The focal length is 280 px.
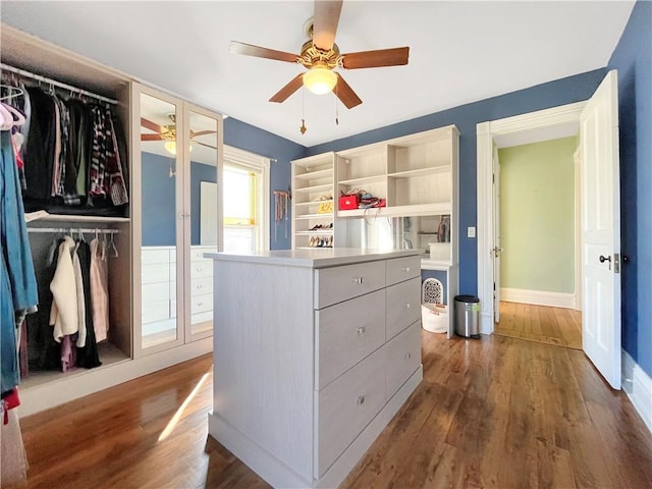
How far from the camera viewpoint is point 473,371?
2.10 m

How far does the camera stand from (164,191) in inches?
88.7

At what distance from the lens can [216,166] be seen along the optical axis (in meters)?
2.62

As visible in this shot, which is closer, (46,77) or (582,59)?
(46,77)

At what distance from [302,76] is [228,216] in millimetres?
2171

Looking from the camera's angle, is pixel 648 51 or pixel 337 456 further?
pixel 648 51

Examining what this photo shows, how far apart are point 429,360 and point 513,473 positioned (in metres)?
1.14

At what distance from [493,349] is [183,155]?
3.23 m

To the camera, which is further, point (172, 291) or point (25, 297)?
point (172, 291)

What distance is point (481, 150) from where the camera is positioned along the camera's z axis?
118 inches

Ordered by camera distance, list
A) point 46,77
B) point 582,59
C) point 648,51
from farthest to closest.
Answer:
1. point 582,59
2. point 46,77
3. point 648,51

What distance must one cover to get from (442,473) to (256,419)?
2.69 feet

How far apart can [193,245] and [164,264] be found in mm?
288

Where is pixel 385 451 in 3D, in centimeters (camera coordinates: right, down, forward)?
(28, 96, 129)

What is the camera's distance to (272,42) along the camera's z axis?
6.93 ft

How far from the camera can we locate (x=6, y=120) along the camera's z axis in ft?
3.35

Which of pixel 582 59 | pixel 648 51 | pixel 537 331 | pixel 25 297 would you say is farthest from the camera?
pixel 537 331

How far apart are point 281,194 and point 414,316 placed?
2946 millimetres

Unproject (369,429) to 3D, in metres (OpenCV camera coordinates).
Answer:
(0.21, 0.88, 1.32)

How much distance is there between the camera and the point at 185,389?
6.14 feet

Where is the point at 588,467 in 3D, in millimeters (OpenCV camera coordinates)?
(1129, 958, 1197)

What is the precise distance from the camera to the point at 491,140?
9.70ft

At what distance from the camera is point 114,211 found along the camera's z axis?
2078mm
